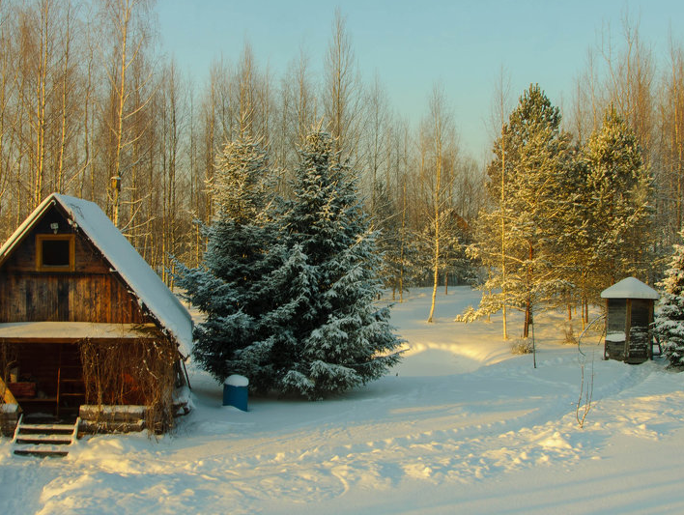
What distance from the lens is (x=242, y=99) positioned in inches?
1403

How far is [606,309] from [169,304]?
54.7ft

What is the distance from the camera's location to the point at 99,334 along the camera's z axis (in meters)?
12.0

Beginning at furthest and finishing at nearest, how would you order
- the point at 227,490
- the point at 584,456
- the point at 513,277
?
the point at 513,277, the point at 584,456, the point at 227,490

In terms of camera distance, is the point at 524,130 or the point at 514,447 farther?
the point at 524,130

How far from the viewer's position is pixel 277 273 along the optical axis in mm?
16614

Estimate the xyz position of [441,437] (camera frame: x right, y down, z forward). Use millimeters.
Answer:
(2048, 3692, 12431)

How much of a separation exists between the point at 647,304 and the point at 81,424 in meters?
18.8

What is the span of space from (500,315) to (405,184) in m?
19.9

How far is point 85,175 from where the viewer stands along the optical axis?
34.8 meters

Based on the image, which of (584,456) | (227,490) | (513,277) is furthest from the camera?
(513,277)

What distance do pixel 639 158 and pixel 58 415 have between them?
2735 cm

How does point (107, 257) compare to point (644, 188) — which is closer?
point (107, 257)

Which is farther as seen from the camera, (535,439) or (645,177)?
(645,177)

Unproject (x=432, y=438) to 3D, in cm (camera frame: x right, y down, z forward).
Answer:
(184, 369, 1234)

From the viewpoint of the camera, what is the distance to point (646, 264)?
2998 centimetres

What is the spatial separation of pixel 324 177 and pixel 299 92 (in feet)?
71.4

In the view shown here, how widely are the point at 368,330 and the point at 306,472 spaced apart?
6.76 m

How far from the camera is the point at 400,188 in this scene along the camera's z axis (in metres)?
55.8

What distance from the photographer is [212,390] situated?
1814 cm

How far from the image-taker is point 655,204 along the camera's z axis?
113ft

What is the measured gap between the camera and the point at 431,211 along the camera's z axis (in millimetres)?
46282

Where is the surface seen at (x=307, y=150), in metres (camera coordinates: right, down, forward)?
(-1.02, -3.18, 17.55)
